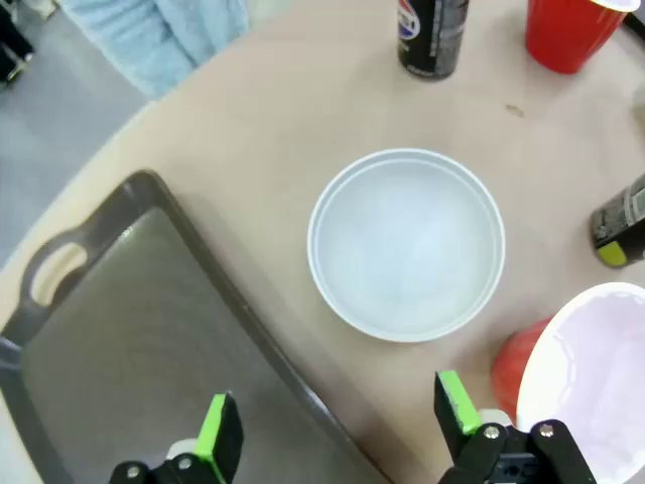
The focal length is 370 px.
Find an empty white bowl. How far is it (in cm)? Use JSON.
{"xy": [407, 243], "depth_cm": 24.3}
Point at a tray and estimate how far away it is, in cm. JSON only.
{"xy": [122, 352], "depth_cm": 25.7}
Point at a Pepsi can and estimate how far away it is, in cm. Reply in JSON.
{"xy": [432, 36], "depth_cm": 22.1}
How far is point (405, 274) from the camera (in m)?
0.24
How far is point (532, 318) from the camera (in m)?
0.22
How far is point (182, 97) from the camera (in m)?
0.31
